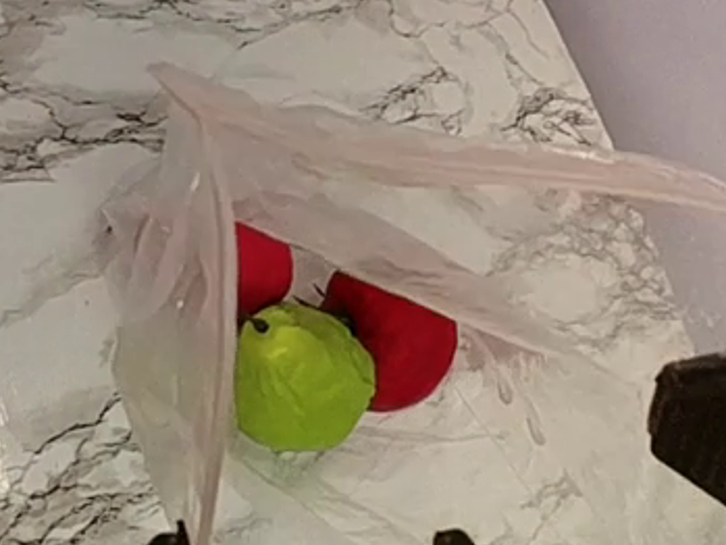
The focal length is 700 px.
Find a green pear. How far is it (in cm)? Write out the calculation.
Position in the image: (302, 371)
Endpoints: (236, 377), (373, 377)
Span in the image = 373 - 236 = 137 px
Actual span ~ 5.9 cm
Distance = focal length * actual span / span in the image = 700 * 5.9 / 137 = 30.1 cm
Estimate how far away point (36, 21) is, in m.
0.389
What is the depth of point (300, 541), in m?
0.342
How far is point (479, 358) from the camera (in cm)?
44.1
